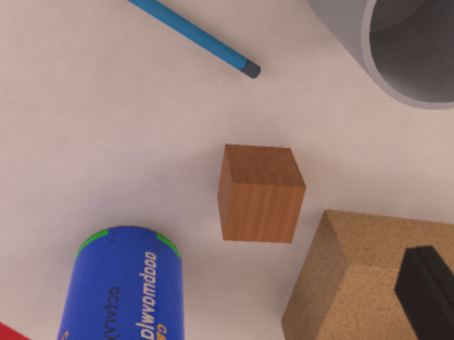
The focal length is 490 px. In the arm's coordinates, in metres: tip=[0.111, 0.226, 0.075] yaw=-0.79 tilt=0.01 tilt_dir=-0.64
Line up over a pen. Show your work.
Pen: pixel (180, 24)
Where the gripper would land: (174, 22)
Offset right in the image ≈ 0.003 m
Offset up in the image ≈ -0.001 m
Image right, in the arm's axes = (cos(yaw), sin(yaw)) = (cos(-0.79), sin(-0.79)) = (0.704, -0.710)
Image up, in the arm's axes = (-sin(yaw), cos(yaw)) = (0.710, 0.704)
Move = offset right × image right + offset up × image up = 0.003 × (0.704, -0.710) + (-0.001) × (0.710, 0.704) = (0.001, -0.003) m
Goal = tip + move = (0.111, 0.226) + (0.001, -0.003) = (0.112, 0.223) m
Length of the move = √(0.001² + (-0.003)²) = 0.003 m
Lined up before the move (within 0.02 m)? 0.003 < 0.02, so yes
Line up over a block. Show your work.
Block: pixel (260, 193)
Where the gripper would land: (174, 22)
Offset right in the image ≈ 0.044 m
Offset up in the image ≈ -0.086 m
Image right, in the arm's axes = (cos(yaw), sin(yaw)) = (cos(-0.79), sin(-0.79)) = (0.704, -0.710)
Image up, in the arm's axes = (-sin(yaw), cos(yaw)) = (0.710, 0.704)
Move = offset right × image right + offset up × image up = 0.044 × (0.704, -0.710) + (-0.086) × (0.710, 0.704) = (-0.030, -0.092) m
Goal = tip + move = (0.111, 0.226) + (-0.030, -0.092) = (0.081, 0.134) m
Length of the move = √((-0.030)² + (-0.092)²) = 0.097 m
Lined up before the move (within 0.02 m)? 0.097 ≥ 0.02, so no
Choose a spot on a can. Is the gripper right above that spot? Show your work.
Can: pixel (122, 318)
Where the gripper would land: (174, 22)
Offset right in the image ≈ -0.031 m
Offset up in the image ≈ -0.137 m
Image right, in the arm's axes = (cos(yaw), sin(yaw)) = (cos(-0.79), sin(-0.79)) = (0.704, -0.710)
Image up, in the arm's axes = (-sin(yaw), cos(yaw)) = (0.710, 0.704)
Move = offset right × image right + offset up × image up = -0.031 × (0.704, -0.710) + (-0.137) × (0.710, 0.704) = (-0.119, -0.074) m
Goal = tip + move = (0.111, 0.226) + (-0.119, -0.074) = (-0.008, 0.152) m
Length of the move = √((-0.119)² + (-0.074)²) = 0.140 m
Lined up (within 0.02 m)? 0.140 ≥ 0.02, so no
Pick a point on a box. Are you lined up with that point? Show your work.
Box: pixel (363, 310)
Where the gripper would land: (174, 22)
Offset right in the image ≈ 0.112 m
Offset up in the image ≈ -0.168 m
Image right, in the arm's axes = (cos(yaw), sin(yaw)) = (cos(-0.79), sin(-0.79)) = (0.704, -0.710)
Image up, in the arm's axes = (-sin(yaw), cos(yaw)) = (0.710, 0.704)
Move = offset right × image right + offset up × image up = 0.112 × (0.704, -0.710) + (-0.168) × (0.710, 0.704) = (-0.040, -0.198) m
Goal = tip + move = (0.111, 0.226) + (-0.040, -0.198) = (0.071, 0.028) m
Length of the move = √((-0.040)² + (-0.198)²) = 0.202 m
Lined up (within 0.02 m)? 0.202 ≥ 0.02, so no
